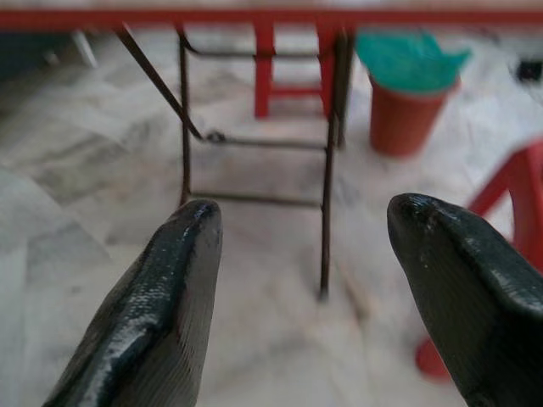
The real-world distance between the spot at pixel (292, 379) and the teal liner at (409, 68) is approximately 859 millimeters.
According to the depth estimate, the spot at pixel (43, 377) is 812 millimeters from the camera.
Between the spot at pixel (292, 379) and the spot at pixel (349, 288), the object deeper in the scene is the spot at pixel (349, 288).
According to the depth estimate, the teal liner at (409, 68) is 951 millimeters from the camera.
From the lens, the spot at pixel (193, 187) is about 1152 millimeters away.
